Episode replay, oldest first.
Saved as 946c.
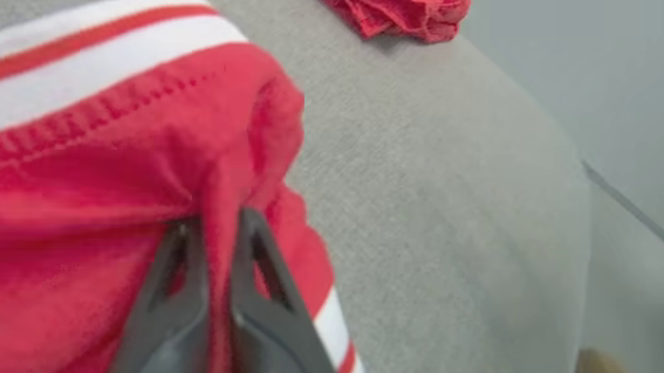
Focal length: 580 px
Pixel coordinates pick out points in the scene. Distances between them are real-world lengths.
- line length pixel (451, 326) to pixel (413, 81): 0.178 m.
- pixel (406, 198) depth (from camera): 0.301 m.
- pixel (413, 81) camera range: 0.389 m.
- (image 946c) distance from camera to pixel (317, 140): 0.283 m.
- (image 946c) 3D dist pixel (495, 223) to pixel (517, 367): 0.085 m.
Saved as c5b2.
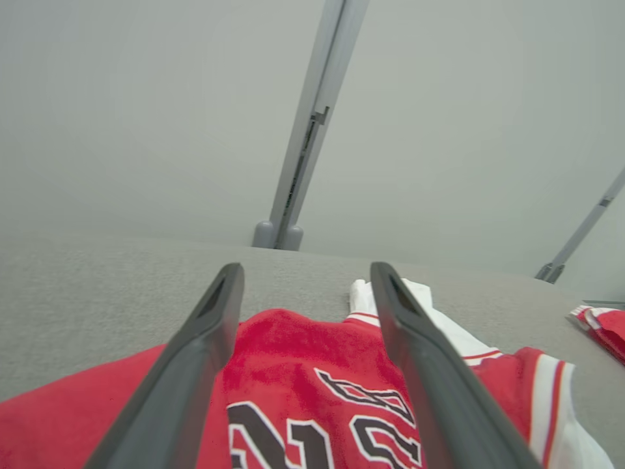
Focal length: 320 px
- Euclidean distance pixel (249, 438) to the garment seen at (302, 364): 0.059 m.
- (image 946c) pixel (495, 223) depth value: 0.338 m.
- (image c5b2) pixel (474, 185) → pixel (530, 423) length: 0.708 m.
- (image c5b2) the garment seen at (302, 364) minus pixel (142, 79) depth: -0.275 m.
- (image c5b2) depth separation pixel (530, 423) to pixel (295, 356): 0.049 m.
